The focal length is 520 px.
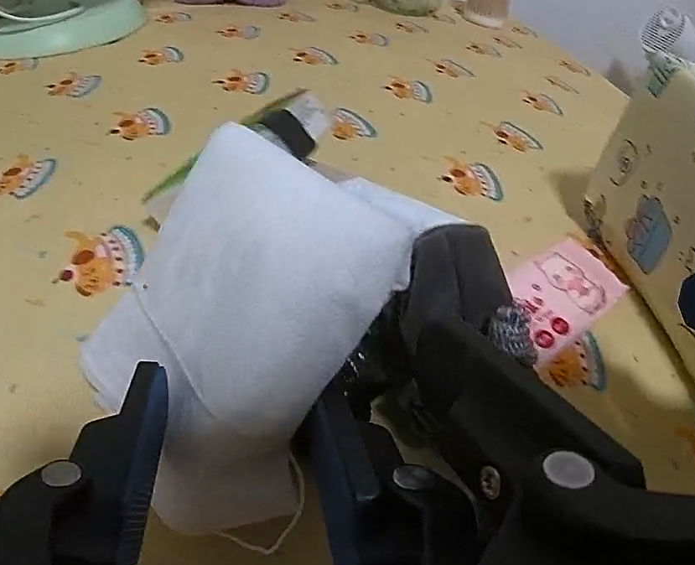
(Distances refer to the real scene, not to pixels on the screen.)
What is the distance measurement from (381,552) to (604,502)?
0.113 feet

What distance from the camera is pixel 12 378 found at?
0.142m

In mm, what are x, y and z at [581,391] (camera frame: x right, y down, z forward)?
(92, 42, 182)

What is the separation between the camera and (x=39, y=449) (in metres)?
0.128

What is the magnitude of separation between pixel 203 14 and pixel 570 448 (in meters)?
0.502

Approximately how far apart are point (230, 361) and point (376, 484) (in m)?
0.043

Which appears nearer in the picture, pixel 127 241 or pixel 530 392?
pixel 530 392

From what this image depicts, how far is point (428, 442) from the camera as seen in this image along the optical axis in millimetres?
155

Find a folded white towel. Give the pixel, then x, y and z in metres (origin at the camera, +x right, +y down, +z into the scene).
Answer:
(250, 295), at (-0.021, 0.003, 0.110)

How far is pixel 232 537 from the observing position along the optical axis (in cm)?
12.4

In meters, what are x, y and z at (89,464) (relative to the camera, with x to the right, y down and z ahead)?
(-0.043, 0.033, 0.078)

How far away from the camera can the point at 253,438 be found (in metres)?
0.106

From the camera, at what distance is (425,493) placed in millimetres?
78

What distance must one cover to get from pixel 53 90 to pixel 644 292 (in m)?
0.375

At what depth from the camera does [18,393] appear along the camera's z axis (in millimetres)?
139

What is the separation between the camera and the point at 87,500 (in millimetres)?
70

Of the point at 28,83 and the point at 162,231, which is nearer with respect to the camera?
the point at 162,231
